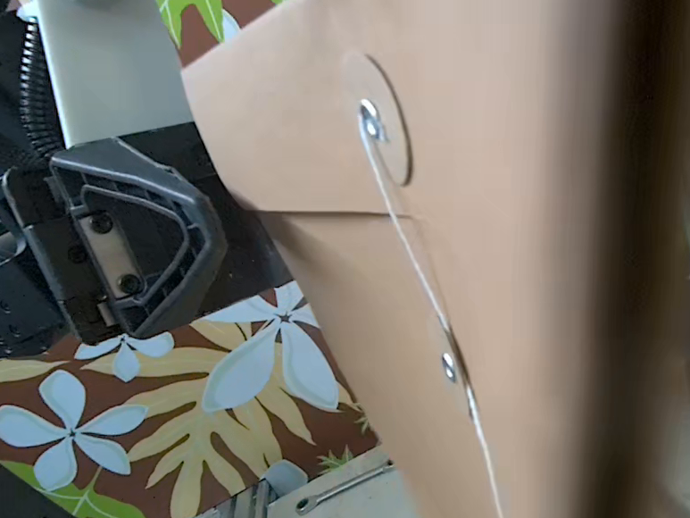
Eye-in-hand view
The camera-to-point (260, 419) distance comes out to 86.8 centimetres.
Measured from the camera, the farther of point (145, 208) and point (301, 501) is point (301, 501).
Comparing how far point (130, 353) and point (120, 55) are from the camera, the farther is point (130, 353).
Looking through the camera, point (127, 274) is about 26.2 centimetres away.
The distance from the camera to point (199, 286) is 24.9 centimetres.
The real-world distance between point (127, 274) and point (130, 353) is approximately 60.2 centimetres.
